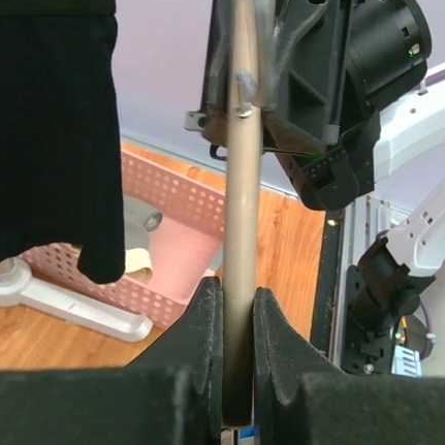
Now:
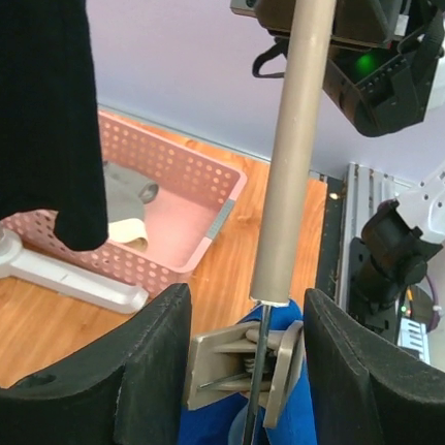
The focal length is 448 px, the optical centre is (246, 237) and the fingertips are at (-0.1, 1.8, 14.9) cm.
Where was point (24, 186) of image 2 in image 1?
[43, 223]
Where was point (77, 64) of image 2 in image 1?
[106, 128]
